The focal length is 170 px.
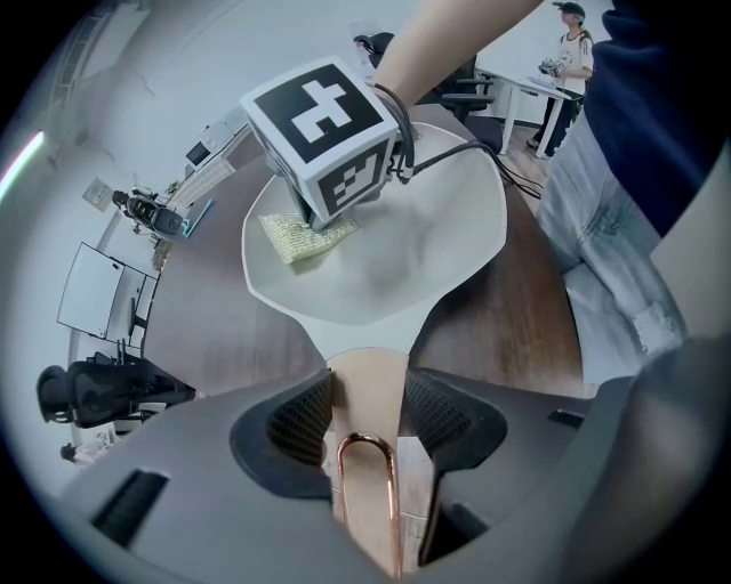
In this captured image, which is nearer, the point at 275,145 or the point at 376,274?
the point at 275,145

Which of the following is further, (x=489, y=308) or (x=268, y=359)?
(x=268, y=359)

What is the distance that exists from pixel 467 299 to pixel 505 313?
50 millimetres

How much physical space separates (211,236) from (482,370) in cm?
70.5

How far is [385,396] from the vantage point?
0.313 ft

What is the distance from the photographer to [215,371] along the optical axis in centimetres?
24.9

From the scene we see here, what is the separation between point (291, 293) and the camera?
0.609ft

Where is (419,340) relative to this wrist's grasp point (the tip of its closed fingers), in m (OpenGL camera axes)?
(0.053, -0.008, -0.083)

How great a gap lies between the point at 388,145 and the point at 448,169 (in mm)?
174

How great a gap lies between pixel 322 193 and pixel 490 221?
154 mm

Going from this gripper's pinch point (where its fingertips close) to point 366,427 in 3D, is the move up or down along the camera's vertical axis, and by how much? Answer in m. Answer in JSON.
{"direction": "down", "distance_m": 0.033}

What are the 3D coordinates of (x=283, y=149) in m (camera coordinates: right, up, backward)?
(-0.042, 0.069, -0.068)

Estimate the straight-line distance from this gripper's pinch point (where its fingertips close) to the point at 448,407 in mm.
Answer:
58

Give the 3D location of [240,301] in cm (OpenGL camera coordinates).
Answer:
(-24.0, -2.5, -28.5)

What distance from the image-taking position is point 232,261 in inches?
13.15

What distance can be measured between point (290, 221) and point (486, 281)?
0.917 ft

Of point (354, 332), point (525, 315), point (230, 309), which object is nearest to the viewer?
point (354, 332)

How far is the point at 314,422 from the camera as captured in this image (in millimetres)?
74

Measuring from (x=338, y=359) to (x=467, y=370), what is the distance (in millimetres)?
154

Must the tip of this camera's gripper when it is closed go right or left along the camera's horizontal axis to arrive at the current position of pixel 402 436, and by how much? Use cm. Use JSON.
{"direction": "right", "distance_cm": 3.1}

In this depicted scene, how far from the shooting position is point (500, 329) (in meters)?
0.172

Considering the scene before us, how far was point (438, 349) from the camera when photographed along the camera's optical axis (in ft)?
0.603

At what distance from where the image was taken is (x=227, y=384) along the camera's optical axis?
23.4cm

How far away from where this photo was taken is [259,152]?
1.718 m

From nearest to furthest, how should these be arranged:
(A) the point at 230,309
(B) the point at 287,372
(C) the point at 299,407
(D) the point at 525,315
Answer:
1. (C) the point at 299,407
2. (D) the point at 525,315
3. (B) the point at 287,372
4. (A) the point at 230,309

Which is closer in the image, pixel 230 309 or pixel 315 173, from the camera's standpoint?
pixel 315 173

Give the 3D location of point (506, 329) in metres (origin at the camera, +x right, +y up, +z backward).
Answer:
(0.164, -0.048, -0.170)
